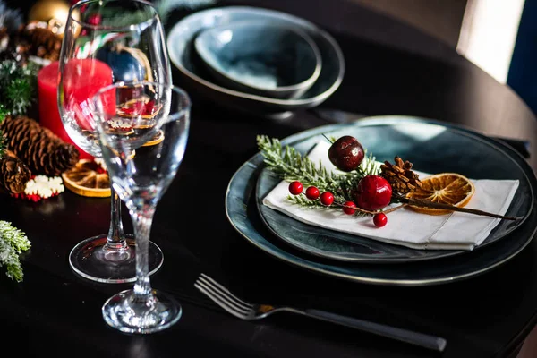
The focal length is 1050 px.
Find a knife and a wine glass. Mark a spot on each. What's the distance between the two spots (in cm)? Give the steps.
Knife: pixel (353, 117), depth ≈ 108.3 cm
Wine glass: pixel (141, 183), depth ≈ 73.6 cm
Difference in the image plane ≈ 18.8 cm
Depth difference = 108.3 − 73.6 = 34.7 cm
Total distance = √(difference in the image plane² + depth difference²) = √(18.8² + 34.7²) = 39.5 cm
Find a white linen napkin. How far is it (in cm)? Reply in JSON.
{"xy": [404, 217], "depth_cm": 86.9}
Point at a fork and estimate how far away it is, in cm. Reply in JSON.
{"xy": [318, 314], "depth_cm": 77.3}
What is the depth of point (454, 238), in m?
0.83
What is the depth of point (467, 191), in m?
0.90
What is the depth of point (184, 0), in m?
1.27
